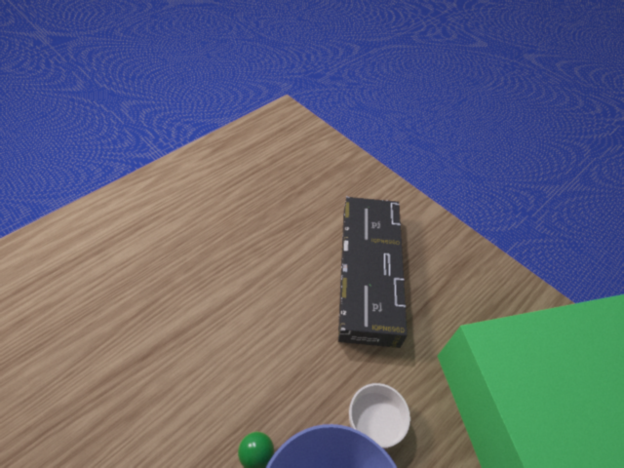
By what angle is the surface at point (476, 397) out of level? Approximately 90 deg
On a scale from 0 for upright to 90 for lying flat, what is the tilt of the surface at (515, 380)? Approximately 90 deg
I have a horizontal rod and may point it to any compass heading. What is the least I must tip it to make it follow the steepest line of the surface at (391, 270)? Approximately 0 deg
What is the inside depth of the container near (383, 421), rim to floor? Approximately 25mm
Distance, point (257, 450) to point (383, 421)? Approximately 164mm
